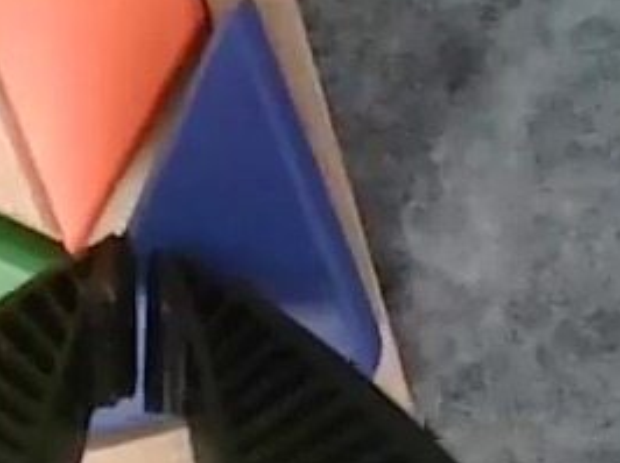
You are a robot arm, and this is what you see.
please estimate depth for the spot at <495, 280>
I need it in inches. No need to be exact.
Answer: The spot at <495, 280> sits about 6 in away.
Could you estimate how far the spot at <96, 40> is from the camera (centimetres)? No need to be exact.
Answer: Estimated at 12 cm.
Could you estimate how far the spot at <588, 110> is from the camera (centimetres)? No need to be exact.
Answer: I'd say 13 cm.
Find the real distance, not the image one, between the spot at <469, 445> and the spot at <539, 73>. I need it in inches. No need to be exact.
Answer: Just about 2 in.
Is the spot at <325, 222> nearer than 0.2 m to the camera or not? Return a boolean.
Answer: True
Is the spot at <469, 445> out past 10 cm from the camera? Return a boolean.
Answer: True
